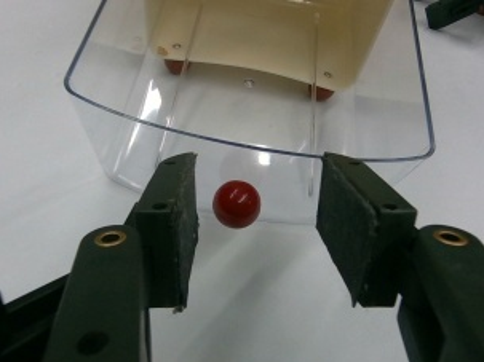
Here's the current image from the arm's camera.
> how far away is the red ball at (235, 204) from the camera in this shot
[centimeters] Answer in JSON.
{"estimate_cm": 12.0}
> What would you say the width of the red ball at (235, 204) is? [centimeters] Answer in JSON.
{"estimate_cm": 1.6}
